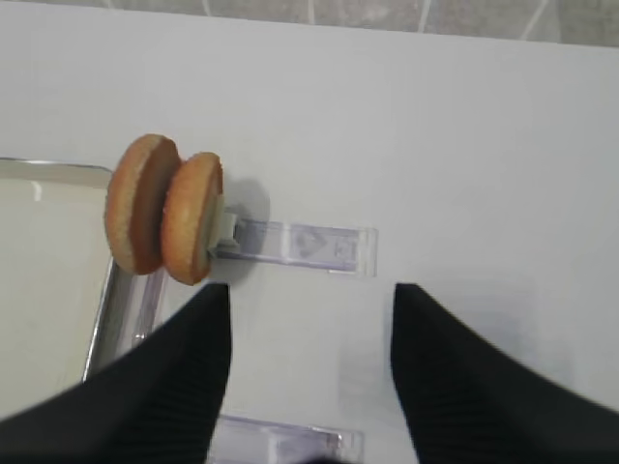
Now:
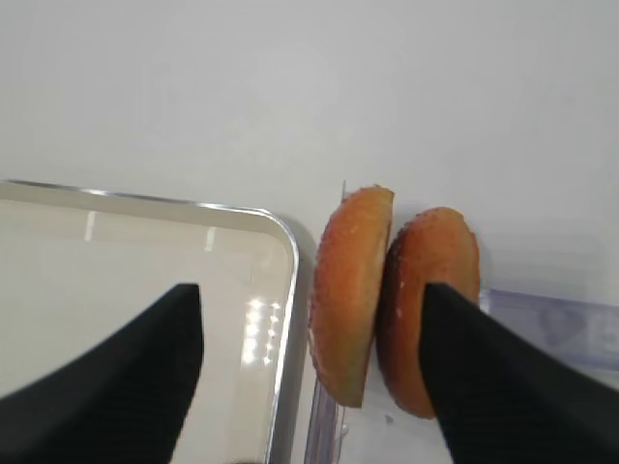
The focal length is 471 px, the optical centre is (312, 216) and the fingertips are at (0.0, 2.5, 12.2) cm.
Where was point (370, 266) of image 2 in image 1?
[133, 171]
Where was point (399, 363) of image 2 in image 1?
[164, 246]
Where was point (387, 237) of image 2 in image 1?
[150, 158]
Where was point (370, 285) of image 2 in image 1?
[131, 181]
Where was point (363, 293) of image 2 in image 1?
[126, 186]
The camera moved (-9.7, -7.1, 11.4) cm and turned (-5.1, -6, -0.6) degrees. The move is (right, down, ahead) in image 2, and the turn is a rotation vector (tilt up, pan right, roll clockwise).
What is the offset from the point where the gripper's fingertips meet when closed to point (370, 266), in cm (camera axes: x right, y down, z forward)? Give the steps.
Match in image 1: (133, 171)
Lens distortion: small
Without the rotation = (133, 171) rotated by (5.1, 6, 0.6) degrees = (186, 129)
Shift in x = 186 - 370 = -184 px
Pixels from centre = 186 - 312 = -126 px
Depth = (focal length × move right - pixels from centre × move ahead) / shift = (471 × (-9.7) - (-126) × 11.4) / (-184) = (-4568.7 - (-1436.4)) / (-184) = -3132.3 / (-184) = 17.0 cm
Right of the camera = (x - centre x) × depth / focal length = (370 - 312) × 17.0 / 471 = 2.1 cm
Down from the camera = (y - centre y) × depth / focal length = (266 - 216) × 17.0 / 471 = 1.8 cm
From the fingertips = (right, down, depth) - fingertips = (2.1, 1.8, 17.0) - (0.0, 2.5, 12.2) = (2.1, -0.7, 4.8) cm
Between the fingers? no
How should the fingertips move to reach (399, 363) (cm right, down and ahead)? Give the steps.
Match in image 1: (164, 246)
Lens distortion: small
Without the rotation = (164, 246) rotated by (5.1, 6, 0.6) degrees = (217, 203)
Shift in x = 217 - 399 = -182 px
Pixels from centre = 217 - 312 = -95 px
Depth = (focal length × move right - pixels from centre × move ahead) / shift = (471 × (-9.7) - (-95) × 11.4) / (-182) = (-4568.7 - (-1083)) / (-182) = -3485.7 / (-182) = 19.2 cm
Right of the camera = (x - centre x) × depth / focal length = (399 - 312) × 19.2 / 471 = 3.5 cm
Down from the camera = (y - centre y) × depth / focal length = (363 - 216) × 19.2 / 471 = 6.0 cm
From the fingertips = (right, down, depth) - fingertips = (3.5, 6.0, 19.2) - (0.0, 2.5, 12.2) = (3.5, 3.5, 7.0) cm
Between the fingers? no
